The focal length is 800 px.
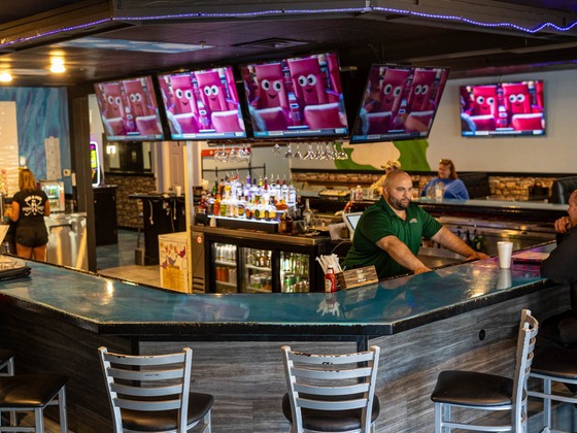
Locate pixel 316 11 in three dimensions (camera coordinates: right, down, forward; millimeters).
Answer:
(138, -1003, 3926)

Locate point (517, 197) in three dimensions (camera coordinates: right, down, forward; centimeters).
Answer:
(378, -31, 1340)

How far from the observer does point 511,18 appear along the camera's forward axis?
5.15 m

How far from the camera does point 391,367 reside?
4149mm

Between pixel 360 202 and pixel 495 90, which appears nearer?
pixel 360 202

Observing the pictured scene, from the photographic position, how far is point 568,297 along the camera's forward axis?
18.2 feet

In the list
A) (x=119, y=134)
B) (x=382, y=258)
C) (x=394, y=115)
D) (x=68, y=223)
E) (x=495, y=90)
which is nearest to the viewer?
(x=382, y=258)

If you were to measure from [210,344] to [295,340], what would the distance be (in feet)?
1.44

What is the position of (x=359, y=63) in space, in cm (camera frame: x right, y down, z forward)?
(62, -136, 711)

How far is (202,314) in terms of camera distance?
4.02m

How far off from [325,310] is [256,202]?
442 cm

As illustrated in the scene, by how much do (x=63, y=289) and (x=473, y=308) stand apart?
2.44m

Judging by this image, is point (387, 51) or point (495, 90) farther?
point (495, 90)

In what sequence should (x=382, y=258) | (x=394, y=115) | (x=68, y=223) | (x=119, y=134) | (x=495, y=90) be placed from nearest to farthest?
1. (x=382, y=258)
2. (x=394, y=115)
3. (x=119, y=134)
4. (x=68, y=223)
5. (x=495, y=90)

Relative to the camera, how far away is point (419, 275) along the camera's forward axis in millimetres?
5057

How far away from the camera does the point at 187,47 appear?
6988mm

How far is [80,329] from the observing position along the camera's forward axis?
452 cm

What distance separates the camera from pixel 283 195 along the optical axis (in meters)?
8.31

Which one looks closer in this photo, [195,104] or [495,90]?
[195,104]

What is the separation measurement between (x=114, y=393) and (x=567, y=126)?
10.8m

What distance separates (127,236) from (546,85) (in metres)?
8.34

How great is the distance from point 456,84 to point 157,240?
233 inches

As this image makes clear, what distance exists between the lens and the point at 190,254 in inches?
363
